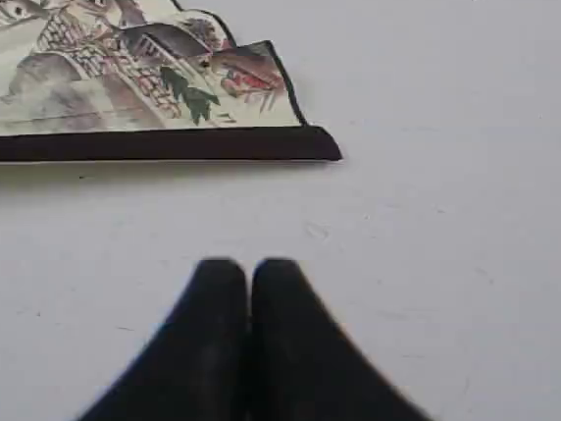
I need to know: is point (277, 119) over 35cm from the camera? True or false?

true

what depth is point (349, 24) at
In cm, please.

56.7cm

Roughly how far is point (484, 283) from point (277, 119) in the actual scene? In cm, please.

13.5cm

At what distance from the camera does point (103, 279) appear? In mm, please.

364mm

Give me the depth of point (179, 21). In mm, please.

523mm

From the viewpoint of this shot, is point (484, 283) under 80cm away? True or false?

true

